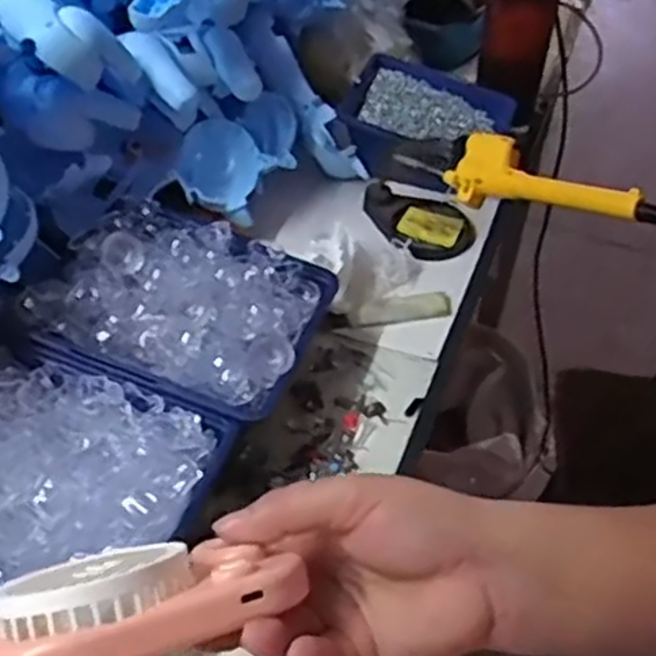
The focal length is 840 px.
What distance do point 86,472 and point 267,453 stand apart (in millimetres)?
124

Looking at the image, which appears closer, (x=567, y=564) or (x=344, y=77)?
(x=567, y=564)

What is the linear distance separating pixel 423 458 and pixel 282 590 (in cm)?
61.1

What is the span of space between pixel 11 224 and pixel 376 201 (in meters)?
0.309

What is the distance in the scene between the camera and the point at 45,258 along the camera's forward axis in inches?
21.27

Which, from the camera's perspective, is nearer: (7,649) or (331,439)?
(7,649)

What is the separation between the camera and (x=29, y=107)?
56.8 cm

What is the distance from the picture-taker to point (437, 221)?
2.245 ft

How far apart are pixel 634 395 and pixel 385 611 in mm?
882

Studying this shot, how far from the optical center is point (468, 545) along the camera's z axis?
12.89 inches

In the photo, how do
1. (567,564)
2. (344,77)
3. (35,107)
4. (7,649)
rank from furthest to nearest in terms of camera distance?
(344,77) → (35,107) → (567,564) → (7,649)

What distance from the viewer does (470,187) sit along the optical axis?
1.926 feet

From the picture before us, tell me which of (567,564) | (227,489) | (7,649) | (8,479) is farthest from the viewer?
(227,489)

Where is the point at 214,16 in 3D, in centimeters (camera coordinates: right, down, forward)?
(-8.5, -23.5, 64.3)

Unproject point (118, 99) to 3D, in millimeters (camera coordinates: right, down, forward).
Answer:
(-146, -160, 599)

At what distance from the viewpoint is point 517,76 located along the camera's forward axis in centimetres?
87.0

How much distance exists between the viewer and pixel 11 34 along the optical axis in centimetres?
52.5

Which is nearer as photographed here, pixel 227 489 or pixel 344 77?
pixel 227 489

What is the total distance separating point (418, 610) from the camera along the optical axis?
326 mm

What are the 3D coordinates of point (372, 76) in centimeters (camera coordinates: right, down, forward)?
(3.9, -21.9, 73.6)

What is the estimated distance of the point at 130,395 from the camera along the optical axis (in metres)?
0.483

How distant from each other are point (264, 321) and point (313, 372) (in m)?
0.082

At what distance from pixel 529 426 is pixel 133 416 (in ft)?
2.304
